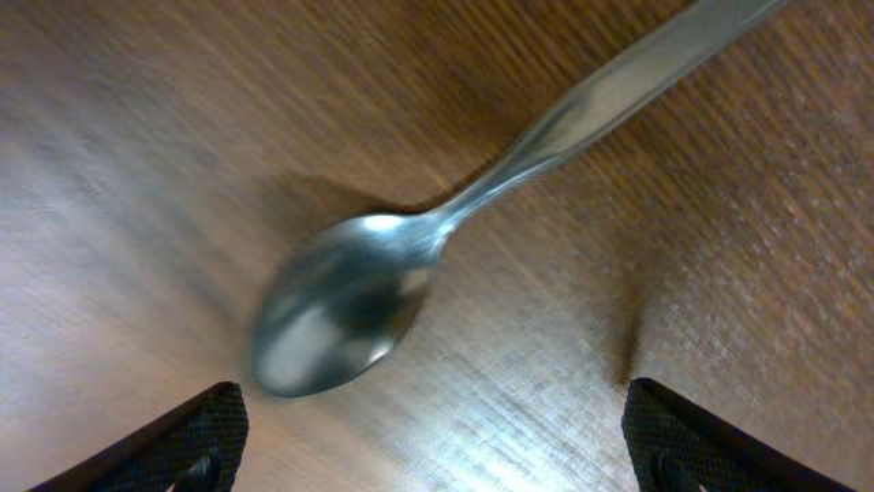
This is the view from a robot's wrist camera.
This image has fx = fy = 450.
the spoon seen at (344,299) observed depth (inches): 3.6
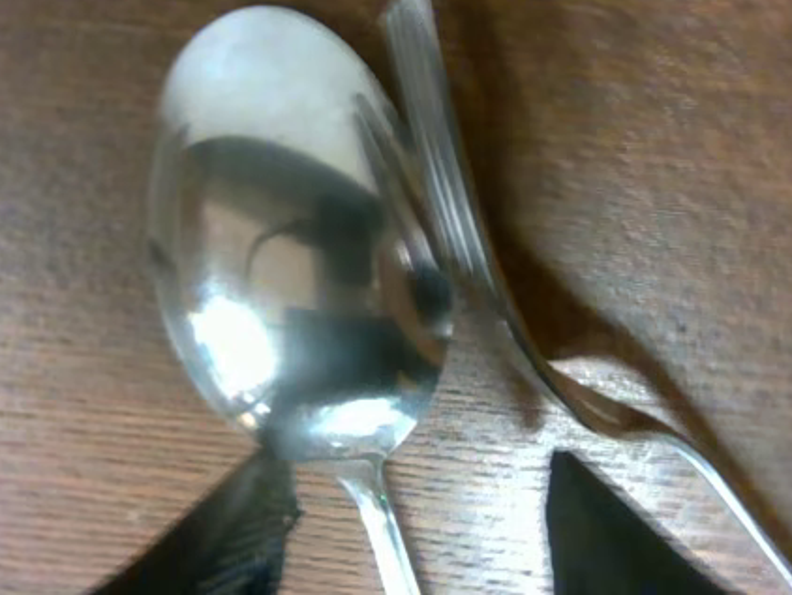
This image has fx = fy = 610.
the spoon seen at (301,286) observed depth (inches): 3.4
